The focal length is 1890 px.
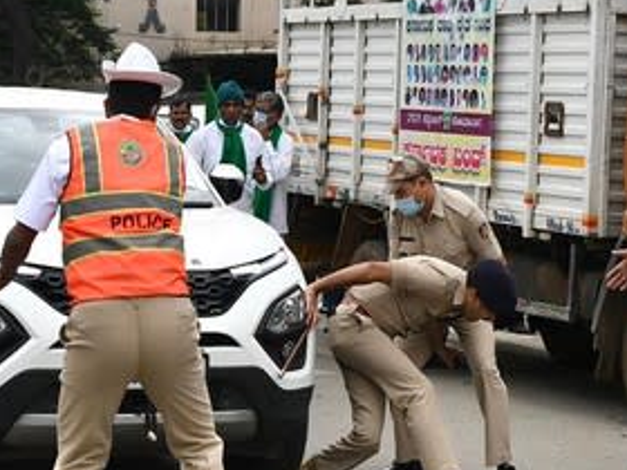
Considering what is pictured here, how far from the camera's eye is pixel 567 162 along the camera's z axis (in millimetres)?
11015

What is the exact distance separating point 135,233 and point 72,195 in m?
0.23

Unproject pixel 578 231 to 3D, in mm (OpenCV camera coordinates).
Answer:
(1514, -20, 10849)

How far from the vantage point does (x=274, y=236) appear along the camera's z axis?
26.5 feet

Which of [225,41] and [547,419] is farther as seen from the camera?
[225,41]

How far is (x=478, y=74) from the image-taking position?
11.9 meters

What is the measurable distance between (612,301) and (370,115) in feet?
9.96

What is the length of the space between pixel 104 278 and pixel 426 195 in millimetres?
2941

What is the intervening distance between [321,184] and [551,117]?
3.16 meters

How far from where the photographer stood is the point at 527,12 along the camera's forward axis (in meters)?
11.5

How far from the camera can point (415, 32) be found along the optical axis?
12.7 meters

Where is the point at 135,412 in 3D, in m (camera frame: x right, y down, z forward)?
(-0.68, 0.68, 7.20)

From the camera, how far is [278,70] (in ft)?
49.2

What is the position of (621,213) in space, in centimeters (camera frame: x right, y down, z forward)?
(175, -12, 1082)

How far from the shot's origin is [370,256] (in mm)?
13538

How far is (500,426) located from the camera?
838 centimetres

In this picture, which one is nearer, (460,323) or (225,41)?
(460,323)

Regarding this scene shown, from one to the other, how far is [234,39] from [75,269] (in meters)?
53.2

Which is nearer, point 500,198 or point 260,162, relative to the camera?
point 500,198

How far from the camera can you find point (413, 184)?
841 centimetres

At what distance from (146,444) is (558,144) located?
15.0 feet

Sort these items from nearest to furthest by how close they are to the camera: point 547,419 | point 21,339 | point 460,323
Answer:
point 21,339
point 460,323
point 547,419

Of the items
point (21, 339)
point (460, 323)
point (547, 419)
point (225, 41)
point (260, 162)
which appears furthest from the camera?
point (225, 41)
